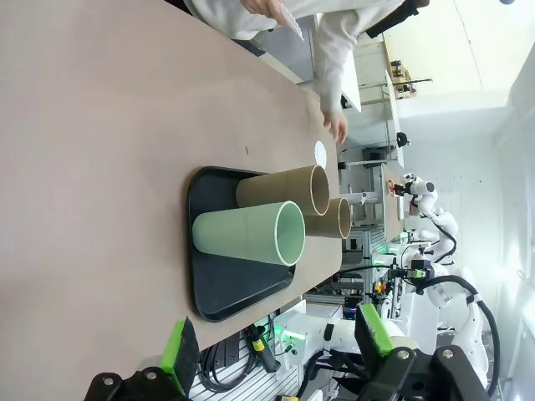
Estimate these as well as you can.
The coaster located at (319, 153) — depth? Report lengths in m. The coaster located at (319, 153) lies at roughly 0.950 m from the camera.
Distance, the mint cup located at (247, 231) to the tray located at (217, 283)? Report lengths in m. The straight-line distance between the mint cup located at (247, 231) and the tray located at (217, 283) is 0.160 m.
The mint cup located at (247, 231), length end to end? Report lengths in m. The maximum extent of the mint cup located at (247, 231) is roughly 0.172 m.
In this image, is the mint cup located at (247, 231) narrower than 0.18 m? yes
What's the distance to the tray located at (217, 283) from the camera position? Report lengths in m. Relative to the camera, the tray located at (217, 283) sits at a depth of 0.504 m.
Estimate how far from the lens the mint cup located at (247, 231) is. Report lengths in m. The distance from the camera to the mint cup located at (247, 231) is 0.394 m.
